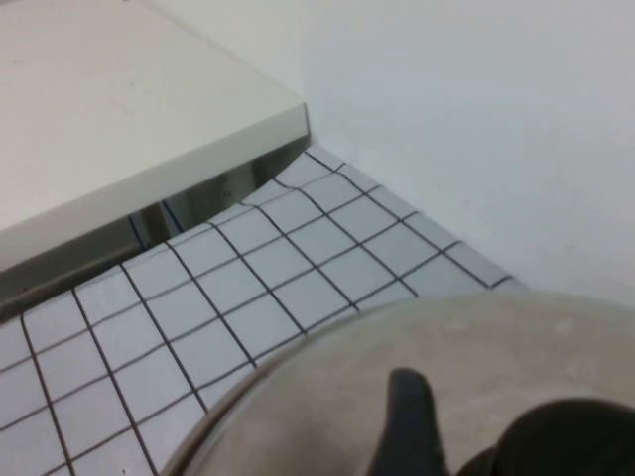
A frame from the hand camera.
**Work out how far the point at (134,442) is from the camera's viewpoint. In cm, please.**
36.8 cm

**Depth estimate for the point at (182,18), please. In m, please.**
0.774 m

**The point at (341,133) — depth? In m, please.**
0.559 m

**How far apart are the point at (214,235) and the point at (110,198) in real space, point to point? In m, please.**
0.094 m

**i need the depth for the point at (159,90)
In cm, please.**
64.1 cm

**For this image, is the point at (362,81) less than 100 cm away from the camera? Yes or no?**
yes

